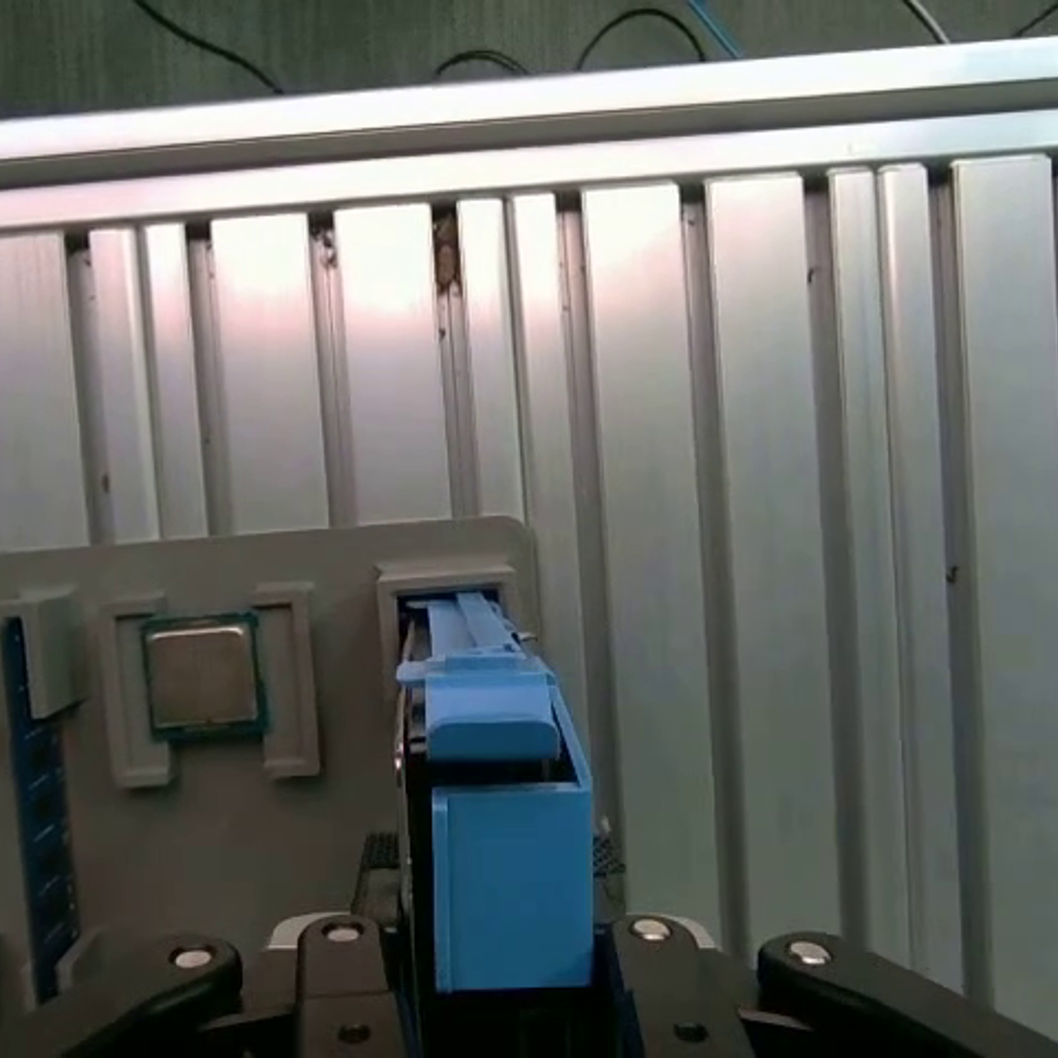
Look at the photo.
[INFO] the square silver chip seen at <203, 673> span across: 35 mm.
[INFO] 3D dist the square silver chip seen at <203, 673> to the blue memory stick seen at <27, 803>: 64 mm.
